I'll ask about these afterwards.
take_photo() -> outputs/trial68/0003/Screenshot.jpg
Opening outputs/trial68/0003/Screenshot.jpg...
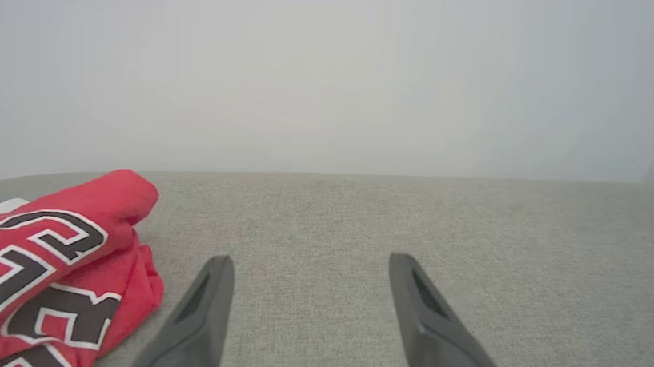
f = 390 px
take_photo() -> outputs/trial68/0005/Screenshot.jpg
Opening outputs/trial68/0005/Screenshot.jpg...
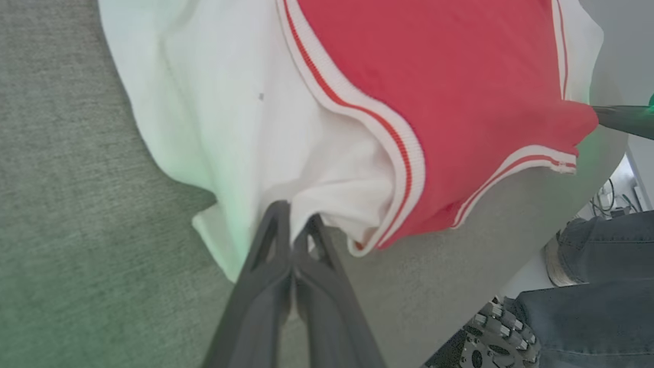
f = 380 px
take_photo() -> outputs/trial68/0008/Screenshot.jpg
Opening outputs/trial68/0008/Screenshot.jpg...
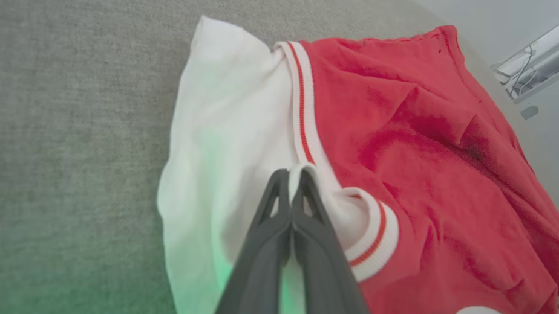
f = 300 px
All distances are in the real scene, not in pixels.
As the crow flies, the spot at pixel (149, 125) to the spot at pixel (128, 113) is 7 millimetres.
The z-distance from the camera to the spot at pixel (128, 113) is 98 millimetres.
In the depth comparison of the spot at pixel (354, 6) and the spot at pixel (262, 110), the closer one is the spot at pixel (262, 110).
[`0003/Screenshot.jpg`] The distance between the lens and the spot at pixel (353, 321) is 226 millimetres.
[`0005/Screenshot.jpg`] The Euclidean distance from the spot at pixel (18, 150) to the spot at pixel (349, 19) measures 139 millimetres.
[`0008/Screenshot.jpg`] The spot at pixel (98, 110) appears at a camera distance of 94 millimetres.
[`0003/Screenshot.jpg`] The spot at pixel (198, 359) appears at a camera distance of 74 millimetres.
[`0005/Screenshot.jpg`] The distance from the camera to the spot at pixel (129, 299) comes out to 108 millimetres.
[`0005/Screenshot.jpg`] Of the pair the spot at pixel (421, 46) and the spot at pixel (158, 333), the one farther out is the spot at pixel (421, 46).
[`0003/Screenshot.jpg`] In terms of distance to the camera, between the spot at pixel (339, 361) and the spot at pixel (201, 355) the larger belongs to the spot at pixel (339, 361).
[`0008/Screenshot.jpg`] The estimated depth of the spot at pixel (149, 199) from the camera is 93 millimetres.
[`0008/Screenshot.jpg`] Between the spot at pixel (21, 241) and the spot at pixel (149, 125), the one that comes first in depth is the spot at pixel (21, 241).
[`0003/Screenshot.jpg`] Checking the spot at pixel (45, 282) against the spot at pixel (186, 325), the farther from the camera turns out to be the spot at pixel (45, 282).
